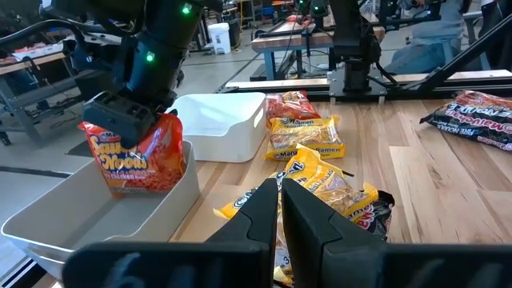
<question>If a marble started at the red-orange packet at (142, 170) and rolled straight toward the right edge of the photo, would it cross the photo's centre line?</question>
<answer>yes</answer>
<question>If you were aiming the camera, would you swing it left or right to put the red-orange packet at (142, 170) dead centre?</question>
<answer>left</answer>
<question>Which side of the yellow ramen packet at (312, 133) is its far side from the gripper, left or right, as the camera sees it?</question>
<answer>right</answer>
